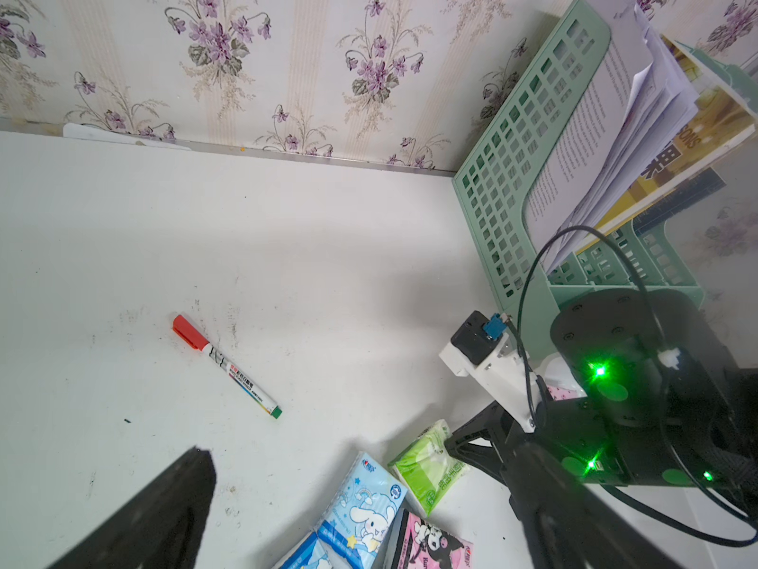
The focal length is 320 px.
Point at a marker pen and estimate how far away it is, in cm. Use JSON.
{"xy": [183, 328], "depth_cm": 32.7}
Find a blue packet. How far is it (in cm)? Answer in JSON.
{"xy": [357, 520], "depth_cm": 27.9}
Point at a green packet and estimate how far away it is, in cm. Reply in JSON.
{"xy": [423, 467], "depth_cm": 32.1}
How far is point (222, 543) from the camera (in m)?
0.266
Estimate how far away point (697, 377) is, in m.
0.165
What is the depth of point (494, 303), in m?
0.482
